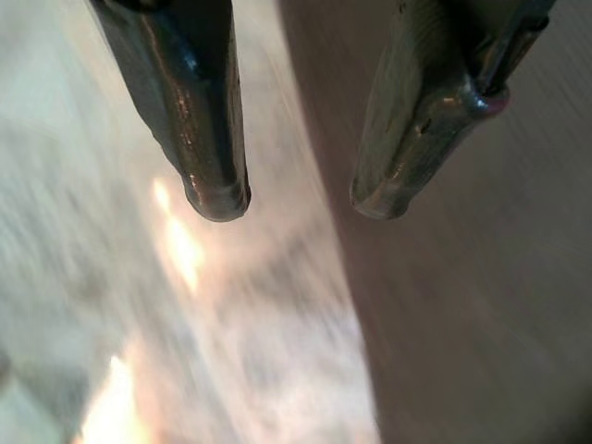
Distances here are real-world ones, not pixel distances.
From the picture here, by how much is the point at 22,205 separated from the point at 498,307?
107.7cm

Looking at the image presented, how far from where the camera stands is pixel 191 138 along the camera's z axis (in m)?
0.061

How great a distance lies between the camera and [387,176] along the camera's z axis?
0.078 metres

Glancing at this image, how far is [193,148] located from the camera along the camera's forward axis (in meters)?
0.063

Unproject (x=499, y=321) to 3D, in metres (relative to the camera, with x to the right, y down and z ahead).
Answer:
(0.141, 0.072, 0.258)

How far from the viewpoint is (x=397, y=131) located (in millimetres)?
68

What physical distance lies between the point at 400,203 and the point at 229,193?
4.0 cm

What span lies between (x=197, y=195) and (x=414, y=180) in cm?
4.6

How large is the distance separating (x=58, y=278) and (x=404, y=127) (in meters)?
1.064

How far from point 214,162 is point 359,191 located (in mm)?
42

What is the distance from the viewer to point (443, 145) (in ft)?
0.212

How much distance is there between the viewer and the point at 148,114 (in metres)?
0.061

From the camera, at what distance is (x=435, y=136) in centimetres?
6.3

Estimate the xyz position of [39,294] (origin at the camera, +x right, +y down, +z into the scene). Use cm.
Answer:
(-63.5, 18.1, 88.6)

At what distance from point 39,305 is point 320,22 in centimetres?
99.8

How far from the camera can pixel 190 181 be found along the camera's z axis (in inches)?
2.88

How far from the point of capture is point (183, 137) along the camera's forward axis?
2.38 inches

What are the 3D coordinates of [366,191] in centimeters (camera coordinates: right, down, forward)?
(1.7, -0.7, 9.0)
